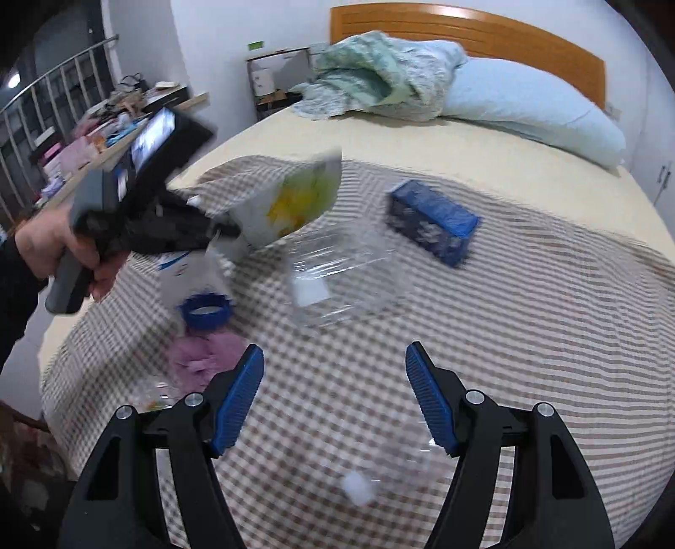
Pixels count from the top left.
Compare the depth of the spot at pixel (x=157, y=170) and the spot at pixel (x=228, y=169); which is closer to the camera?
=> The spot at pixel (x=157, y=170)
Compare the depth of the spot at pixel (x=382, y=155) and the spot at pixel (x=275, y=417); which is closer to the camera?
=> The spot at pixel (x=275, y=417)
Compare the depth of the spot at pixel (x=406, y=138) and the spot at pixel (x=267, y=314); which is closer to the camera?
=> The spot at pixel (x=267, y=314)
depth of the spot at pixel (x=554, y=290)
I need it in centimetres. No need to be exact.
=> ~27 cm
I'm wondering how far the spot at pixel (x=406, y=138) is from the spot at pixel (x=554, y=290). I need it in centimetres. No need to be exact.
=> ~55 cm
